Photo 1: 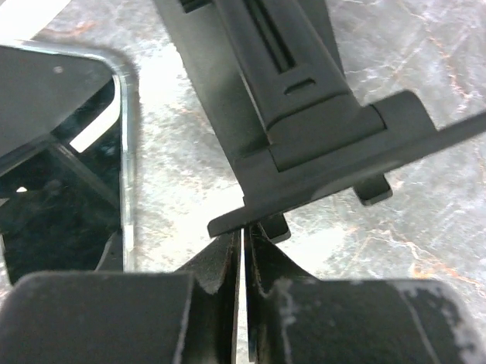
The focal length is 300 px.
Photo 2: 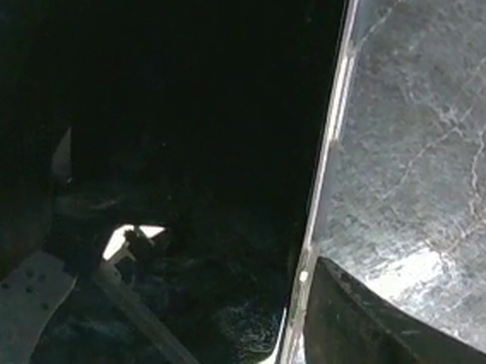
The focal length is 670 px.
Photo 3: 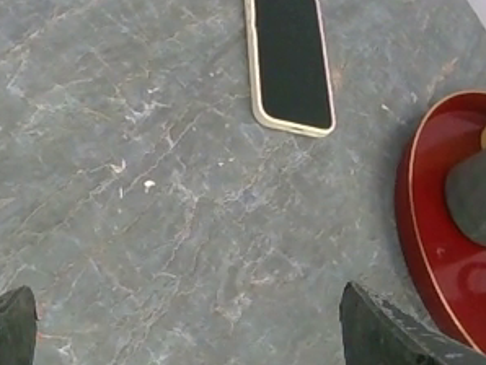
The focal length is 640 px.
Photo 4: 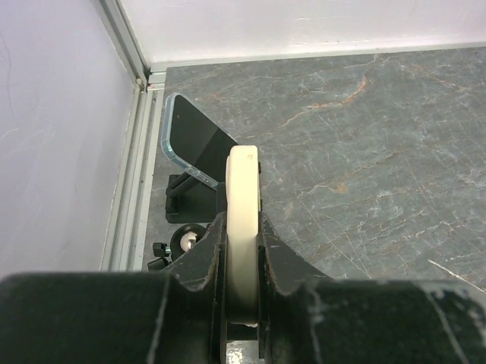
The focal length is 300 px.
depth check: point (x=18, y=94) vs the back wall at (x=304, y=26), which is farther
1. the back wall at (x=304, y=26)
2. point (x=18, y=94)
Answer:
1.
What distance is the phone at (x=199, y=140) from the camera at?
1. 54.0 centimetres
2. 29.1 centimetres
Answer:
2.
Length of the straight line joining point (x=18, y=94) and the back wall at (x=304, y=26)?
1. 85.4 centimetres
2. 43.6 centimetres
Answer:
2.
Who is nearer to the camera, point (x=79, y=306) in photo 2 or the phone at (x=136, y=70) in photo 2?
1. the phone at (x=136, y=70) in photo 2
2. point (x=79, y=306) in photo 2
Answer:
1.
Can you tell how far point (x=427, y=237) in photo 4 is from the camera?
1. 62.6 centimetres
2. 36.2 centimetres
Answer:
2.
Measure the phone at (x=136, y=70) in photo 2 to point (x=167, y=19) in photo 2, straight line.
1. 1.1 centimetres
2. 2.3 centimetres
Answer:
1.
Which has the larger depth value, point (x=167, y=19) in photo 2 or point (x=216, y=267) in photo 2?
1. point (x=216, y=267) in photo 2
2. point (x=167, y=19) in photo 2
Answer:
1.
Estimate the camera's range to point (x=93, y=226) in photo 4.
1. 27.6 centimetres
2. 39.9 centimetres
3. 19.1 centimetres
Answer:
2.
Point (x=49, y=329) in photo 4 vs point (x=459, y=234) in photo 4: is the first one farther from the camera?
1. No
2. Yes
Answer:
1.
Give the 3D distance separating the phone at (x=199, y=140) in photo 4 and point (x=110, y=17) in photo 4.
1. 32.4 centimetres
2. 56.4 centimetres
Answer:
1.
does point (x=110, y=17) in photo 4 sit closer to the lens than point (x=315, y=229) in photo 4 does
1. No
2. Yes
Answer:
1.
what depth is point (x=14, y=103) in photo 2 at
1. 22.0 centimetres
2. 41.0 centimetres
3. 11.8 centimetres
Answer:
3.
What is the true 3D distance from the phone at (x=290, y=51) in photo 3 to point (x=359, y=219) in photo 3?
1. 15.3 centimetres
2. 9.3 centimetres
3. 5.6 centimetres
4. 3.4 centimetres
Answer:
1.
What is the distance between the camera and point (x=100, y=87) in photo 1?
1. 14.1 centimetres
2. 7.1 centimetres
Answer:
1.
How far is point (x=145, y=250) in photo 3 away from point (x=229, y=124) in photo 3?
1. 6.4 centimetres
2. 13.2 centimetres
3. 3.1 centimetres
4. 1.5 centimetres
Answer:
2.
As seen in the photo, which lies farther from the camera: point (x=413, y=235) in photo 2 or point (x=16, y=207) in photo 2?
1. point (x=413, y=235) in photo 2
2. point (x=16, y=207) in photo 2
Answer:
1.
